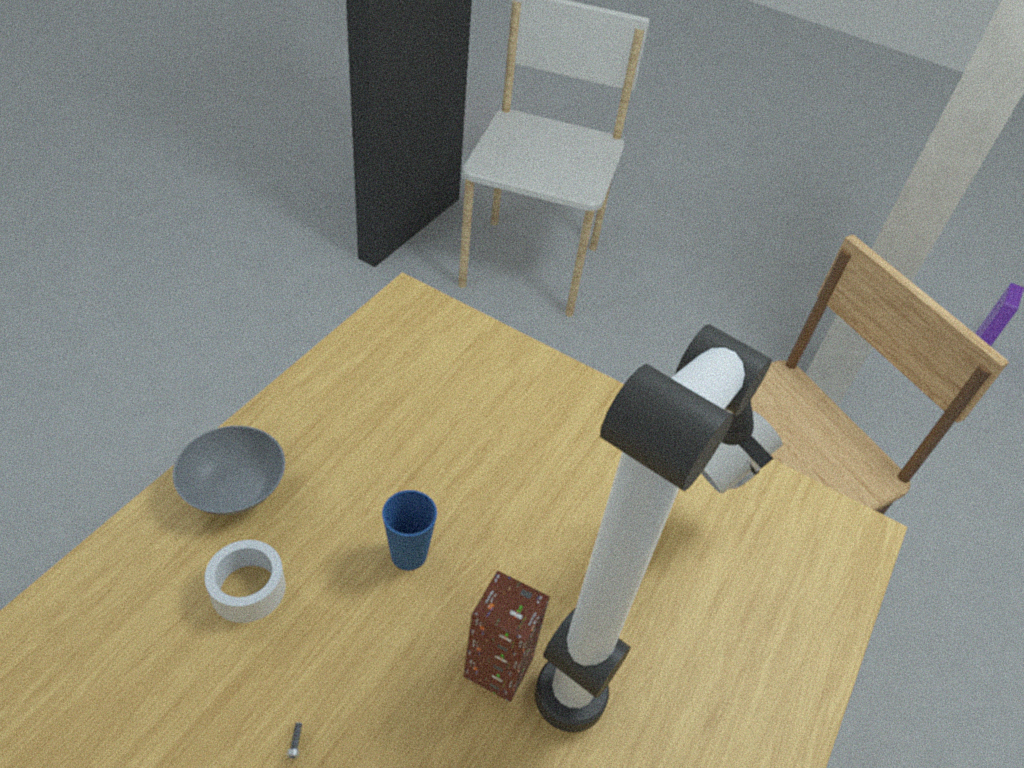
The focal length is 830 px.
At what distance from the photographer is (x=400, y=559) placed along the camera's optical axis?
1.19 meters

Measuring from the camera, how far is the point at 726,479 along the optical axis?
117.9 cm

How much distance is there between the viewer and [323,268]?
9.343ft

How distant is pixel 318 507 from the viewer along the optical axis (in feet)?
4.20

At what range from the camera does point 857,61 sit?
14.303ft

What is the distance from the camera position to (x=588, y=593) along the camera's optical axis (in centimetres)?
87.1

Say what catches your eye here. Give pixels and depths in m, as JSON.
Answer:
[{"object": "cup", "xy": [409, 520], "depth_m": 1.222}]

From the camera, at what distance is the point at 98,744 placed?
102.0 centimetres

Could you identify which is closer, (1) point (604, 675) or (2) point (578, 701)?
(1) point (604, 675)

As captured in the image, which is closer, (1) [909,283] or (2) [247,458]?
(2) [247,458]

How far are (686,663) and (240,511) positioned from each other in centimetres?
67.2

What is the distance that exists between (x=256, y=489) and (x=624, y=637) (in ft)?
1.95

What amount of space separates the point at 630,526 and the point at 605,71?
215.1cm

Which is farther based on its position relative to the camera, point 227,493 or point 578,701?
point 227,493

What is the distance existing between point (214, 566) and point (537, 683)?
1.529ft

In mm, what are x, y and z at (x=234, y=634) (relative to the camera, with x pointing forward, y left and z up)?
(1131, 376, -339)

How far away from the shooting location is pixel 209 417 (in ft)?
7.78

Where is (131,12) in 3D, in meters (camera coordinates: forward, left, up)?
(3.936, 1.795, 1.753)
